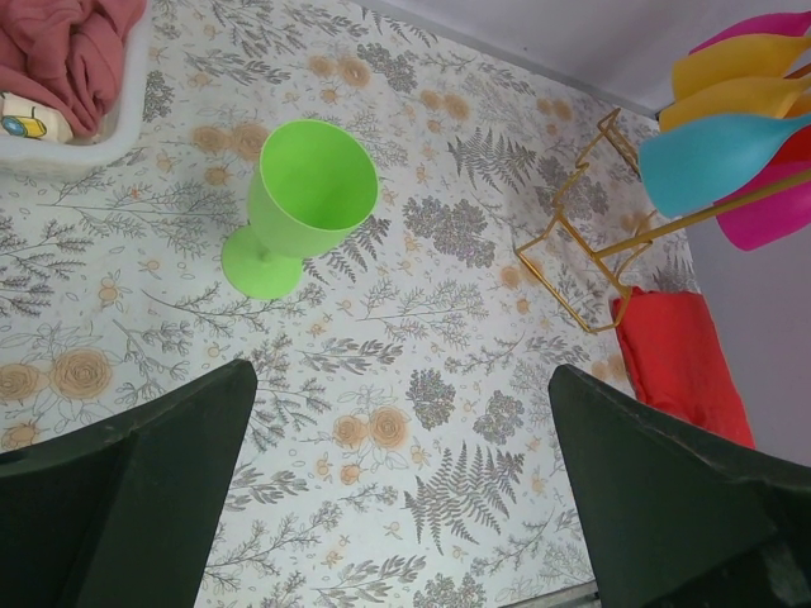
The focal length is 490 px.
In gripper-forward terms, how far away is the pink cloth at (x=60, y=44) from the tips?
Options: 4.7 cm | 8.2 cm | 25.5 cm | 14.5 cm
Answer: 25.5 cm
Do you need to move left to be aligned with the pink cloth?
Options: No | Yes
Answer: Yes
